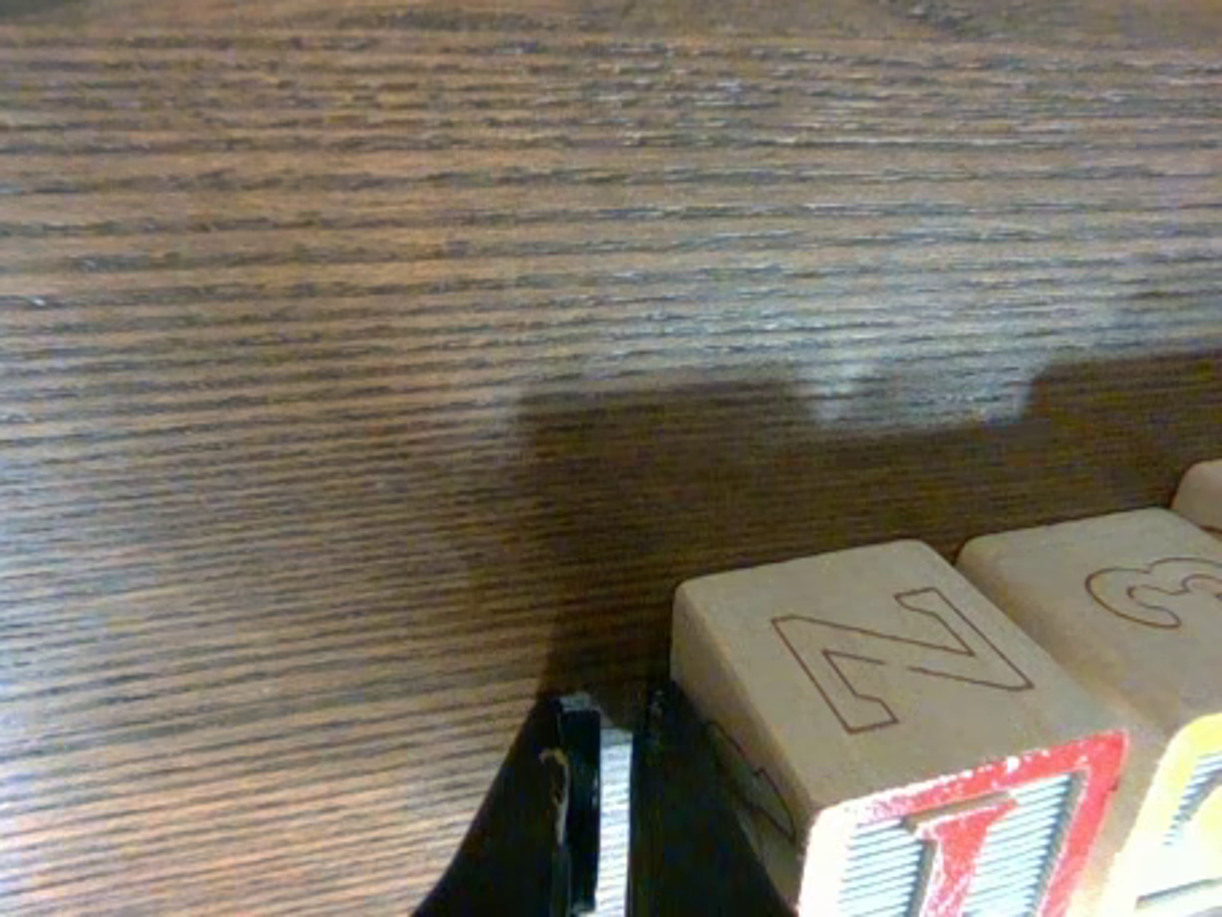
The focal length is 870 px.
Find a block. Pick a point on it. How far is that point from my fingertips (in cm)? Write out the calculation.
Where the fingertips would meet: pixel (572, 744), depth ≈ 9.5 cm
Block: pixel (920, 752), depth ≈ 7.2 cm
Forward = object depth − fingertip depth = 7.2 − 9.5 = -2.3 cm
Right of the fingertips ≈ 2.9 cm
Down from the fingertips ≈ -0.7 cm
Straight-line distance = √(forward² + right² + down²) = √((-2.3)² + 2.9² + (-0.7)²) = 3.8 cm
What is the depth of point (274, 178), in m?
0.066
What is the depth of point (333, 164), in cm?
6.7
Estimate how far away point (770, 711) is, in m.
0.077
